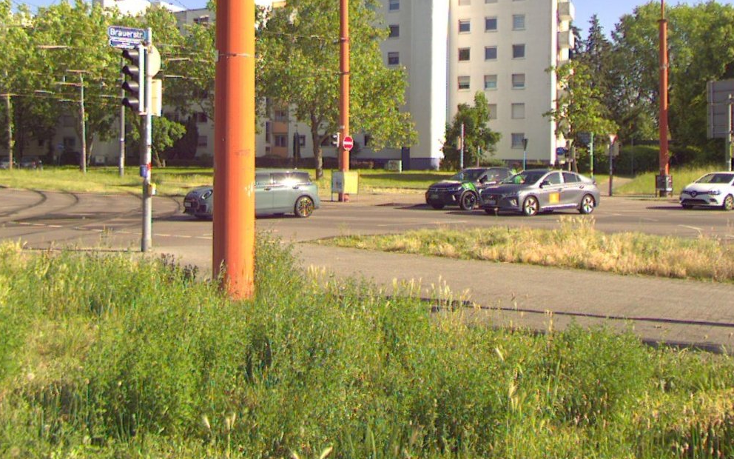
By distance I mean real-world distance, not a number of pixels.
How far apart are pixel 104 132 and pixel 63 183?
37059mm

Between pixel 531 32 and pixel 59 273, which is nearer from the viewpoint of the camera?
pixel 59 273

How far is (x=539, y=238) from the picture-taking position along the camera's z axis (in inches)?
498

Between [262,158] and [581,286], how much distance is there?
69.6 meters

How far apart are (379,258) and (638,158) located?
62919mm

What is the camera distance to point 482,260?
37.1 feet

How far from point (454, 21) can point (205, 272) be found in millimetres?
69681

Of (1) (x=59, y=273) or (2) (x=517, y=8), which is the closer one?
(1) (x=59, y=273)

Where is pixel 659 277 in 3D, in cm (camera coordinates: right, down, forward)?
(377, 56, 1020)

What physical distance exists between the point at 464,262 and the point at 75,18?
47.4 m

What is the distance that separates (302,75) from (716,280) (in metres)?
42.5

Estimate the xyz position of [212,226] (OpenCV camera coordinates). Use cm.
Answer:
(-161, -2, 746)

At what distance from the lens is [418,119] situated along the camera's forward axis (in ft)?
234

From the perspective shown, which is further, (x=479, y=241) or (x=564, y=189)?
(x=564, y=189)

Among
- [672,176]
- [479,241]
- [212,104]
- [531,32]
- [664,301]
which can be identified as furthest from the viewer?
[531,32]

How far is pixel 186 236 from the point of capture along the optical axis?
14.4 m

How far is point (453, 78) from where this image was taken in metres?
74.1

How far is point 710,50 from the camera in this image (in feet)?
257

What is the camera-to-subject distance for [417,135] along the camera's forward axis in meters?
71.5

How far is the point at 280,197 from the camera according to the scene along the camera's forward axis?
21.8 meters

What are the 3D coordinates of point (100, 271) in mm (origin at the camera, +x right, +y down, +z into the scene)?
(-2788, 433, 7409)

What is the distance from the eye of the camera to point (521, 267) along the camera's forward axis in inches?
422

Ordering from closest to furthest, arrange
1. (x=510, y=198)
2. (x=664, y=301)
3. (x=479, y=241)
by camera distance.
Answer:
(x=664, y=301)
(x=479, y=241)
(x=510, y=198)
